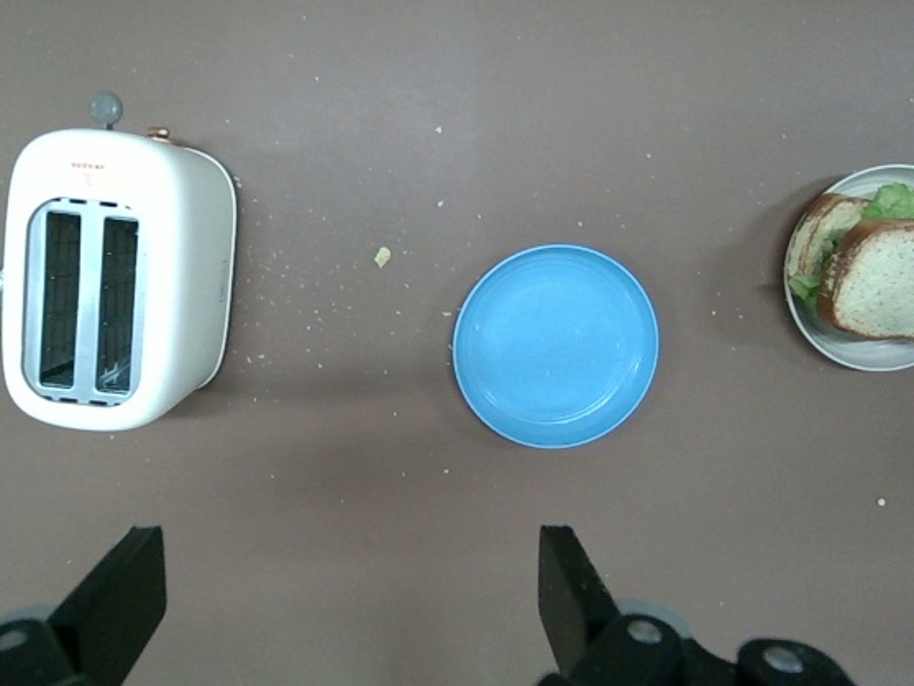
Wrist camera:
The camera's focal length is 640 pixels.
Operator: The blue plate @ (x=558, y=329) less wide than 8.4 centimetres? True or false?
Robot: false
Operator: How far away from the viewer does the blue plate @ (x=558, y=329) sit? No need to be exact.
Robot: around 62 centimetres
